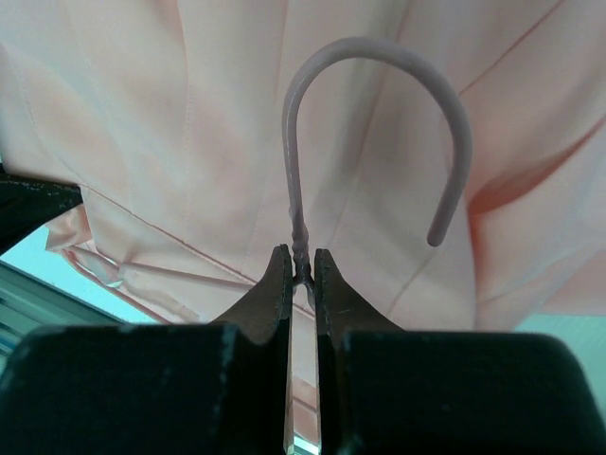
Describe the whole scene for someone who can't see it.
Two black gripper fingers reach in from the bottom of the view and meet at the twisted base of a curved hanger hook. Behind the hook is pale pink fabric with folds and seams, and a pale greenish surface shows around its edges. A dark object also pokes in from the left side.
Give the depth of point column 402, row 40 relative to the camera.
Around 14.4 centimetres.
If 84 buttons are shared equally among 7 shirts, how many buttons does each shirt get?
Each shirt gets 12 buttons.
Of the two, point column 107, row 306 and point column 111, row 89, which is closest to the camera?
Point column 111, row 89.
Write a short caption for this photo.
Gripper at a hanger hook over pale pink fabric
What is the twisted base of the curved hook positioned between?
It is between the two dark tips of the gripper.
How far off is the point at column 189, row 123 from whoever took this picture?
Around 22.1 centimetres.
How much distance lies between point column 402, row 40 and the point at column 189, row 123, point to point?
Around 13.1 centimetres.
